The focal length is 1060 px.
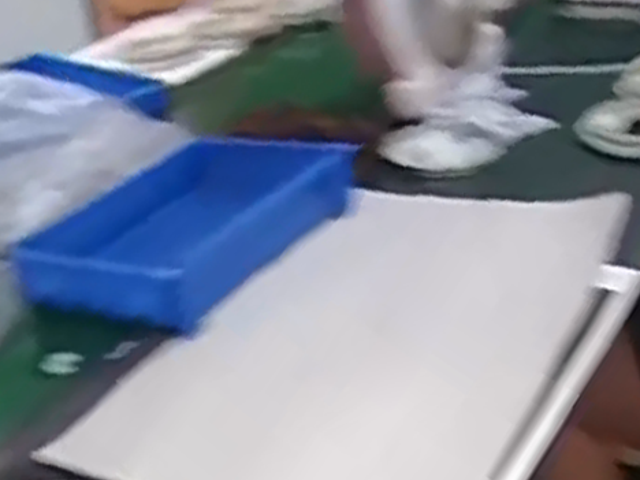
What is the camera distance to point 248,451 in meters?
1.050

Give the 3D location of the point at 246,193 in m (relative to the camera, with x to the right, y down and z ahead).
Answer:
(-0.074, -0.047, 1.071)

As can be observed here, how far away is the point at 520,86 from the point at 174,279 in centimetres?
72.4

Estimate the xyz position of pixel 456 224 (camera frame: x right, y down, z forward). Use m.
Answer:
(0.133, -0.015, 1.046)

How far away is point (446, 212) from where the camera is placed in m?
1.069

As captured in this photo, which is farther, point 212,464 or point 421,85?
point 421,85

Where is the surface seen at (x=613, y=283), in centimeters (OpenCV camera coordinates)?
(25.3, 3.8, 92.2)

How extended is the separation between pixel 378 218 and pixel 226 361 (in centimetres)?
21.1

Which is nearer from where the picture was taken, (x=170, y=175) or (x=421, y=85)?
(x=170, y=175)

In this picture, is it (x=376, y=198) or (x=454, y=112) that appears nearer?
(x=376, y=198)

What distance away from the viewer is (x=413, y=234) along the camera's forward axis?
1044 millimetres

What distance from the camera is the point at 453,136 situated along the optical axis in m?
1.240

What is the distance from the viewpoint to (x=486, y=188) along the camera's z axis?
3.843 ft

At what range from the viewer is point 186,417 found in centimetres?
105.2

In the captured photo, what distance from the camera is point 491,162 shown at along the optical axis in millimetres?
1220

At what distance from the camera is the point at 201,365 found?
3.391 feet

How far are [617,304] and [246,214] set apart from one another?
0.367 metres

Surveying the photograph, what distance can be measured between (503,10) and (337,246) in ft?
2.784

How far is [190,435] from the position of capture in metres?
1.058

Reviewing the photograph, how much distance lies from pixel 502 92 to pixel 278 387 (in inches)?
22.11
